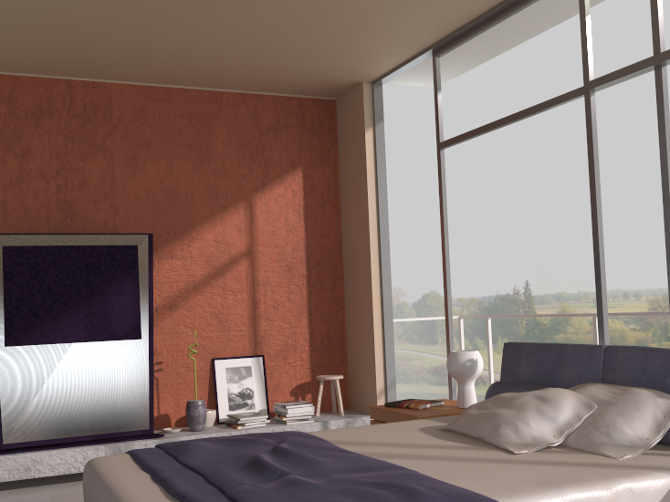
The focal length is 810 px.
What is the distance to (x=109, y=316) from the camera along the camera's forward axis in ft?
20.3

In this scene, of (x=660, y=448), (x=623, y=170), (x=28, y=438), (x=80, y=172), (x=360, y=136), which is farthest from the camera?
(x=623, y=170)

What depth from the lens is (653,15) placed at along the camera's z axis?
13.7 feet

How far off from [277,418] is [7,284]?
7.79 ft

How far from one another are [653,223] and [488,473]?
21.0 m

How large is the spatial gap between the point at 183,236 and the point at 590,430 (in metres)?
4.38

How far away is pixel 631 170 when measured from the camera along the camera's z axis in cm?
2244

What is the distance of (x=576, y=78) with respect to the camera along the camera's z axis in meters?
23.0

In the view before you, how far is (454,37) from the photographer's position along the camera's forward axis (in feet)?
19.4

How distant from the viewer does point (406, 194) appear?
79.3 feet

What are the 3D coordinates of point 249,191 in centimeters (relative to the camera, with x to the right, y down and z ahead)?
(-75, -53, 718)

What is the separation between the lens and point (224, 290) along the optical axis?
7.01m

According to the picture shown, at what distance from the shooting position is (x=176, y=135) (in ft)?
22.8

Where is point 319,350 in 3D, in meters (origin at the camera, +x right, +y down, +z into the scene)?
(-0.14, 0.90, 7.31)

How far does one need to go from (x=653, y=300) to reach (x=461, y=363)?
1911 cm

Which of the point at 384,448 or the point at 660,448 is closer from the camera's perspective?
the point at 660,448

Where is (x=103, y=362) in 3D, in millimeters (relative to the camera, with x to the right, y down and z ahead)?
(-1737, 841, 6129)

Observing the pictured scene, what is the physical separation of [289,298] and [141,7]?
2941mm

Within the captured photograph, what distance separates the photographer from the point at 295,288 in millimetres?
7272

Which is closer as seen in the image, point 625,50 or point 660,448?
point 660,448

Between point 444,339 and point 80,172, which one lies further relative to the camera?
point 444,339

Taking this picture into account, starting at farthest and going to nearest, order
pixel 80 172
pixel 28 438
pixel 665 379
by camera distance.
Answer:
pixel 80 172 → pixel 28 438 → pixel 665 379

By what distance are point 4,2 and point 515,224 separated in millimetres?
19593
